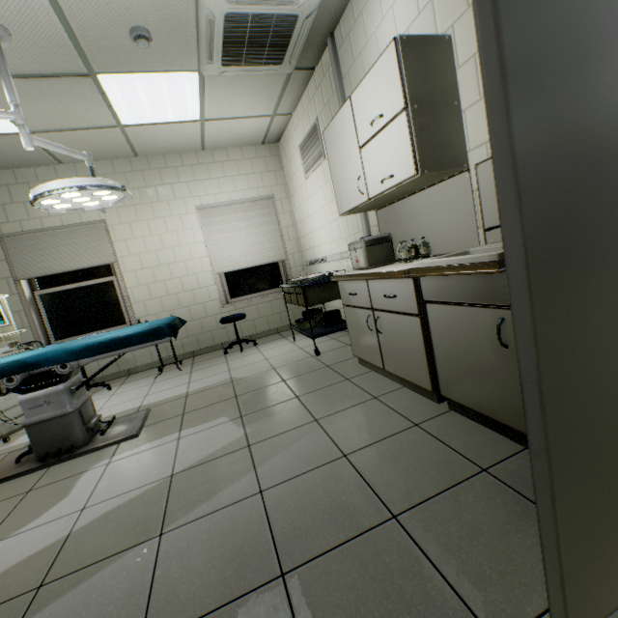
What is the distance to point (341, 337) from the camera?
4.41 metres

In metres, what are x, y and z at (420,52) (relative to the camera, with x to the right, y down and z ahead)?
(0.67, -1.55, 1.87)

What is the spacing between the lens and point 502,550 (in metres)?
1.08

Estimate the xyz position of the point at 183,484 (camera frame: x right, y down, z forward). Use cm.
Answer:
(-75, 105, 186)

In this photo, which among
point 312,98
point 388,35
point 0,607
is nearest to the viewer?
point 0,607

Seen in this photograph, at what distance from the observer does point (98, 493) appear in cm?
195

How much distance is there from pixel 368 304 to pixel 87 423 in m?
2.64

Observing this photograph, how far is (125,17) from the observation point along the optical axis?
7.95 feet

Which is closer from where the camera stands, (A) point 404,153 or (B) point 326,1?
(A) point 404,153

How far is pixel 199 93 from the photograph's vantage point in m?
3.59

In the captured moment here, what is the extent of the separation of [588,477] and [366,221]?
2904 mm

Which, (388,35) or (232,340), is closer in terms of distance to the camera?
(388,35)

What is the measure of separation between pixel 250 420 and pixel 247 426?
0.09 metres

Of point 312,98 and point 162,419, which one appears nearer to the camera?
point 162,419

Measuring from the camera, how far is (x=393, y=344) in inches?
94.0

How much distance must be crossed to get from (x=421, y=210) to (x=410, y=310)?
0.99 meters

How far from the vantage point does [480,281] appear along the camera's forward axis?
1.48 metres

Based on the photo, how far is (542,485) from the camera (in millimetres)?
767

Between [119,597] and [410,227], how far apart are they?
291 centimetres

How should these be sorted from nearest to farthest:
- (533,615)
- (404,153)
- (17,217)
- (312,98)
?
(533,615) < (404,153) < (312,98) < (17,217)

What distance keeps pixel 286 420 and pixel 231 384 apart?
4.23 ft

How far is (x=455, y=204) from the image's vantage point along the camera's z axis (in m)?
2.22

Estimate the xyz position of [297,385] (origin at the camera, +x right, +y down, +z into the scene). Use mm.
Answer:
(-107, 743, 2990)
